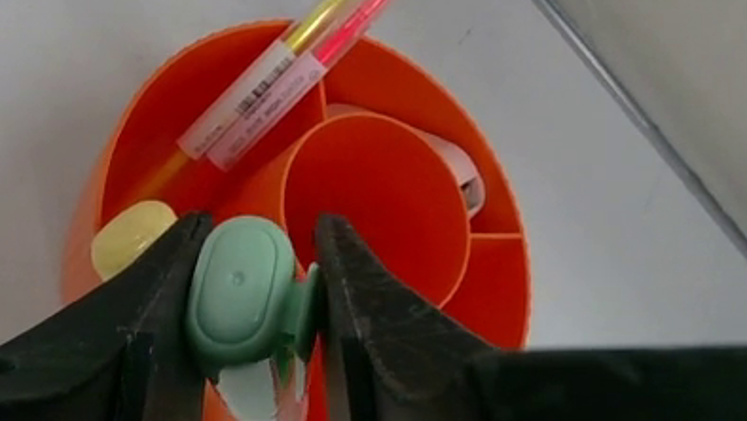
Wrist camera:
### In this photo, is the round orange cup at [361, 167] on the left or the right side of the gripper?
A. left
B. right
B

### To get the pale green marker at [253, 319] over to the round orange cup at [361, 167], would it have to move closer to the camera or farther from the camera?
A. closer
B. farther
B

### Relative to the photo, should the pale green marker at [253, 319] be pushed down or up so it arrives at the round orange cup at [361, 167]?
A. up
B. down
A

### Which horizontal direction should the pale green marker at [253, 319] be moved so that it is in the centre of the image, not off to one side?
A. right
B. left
A

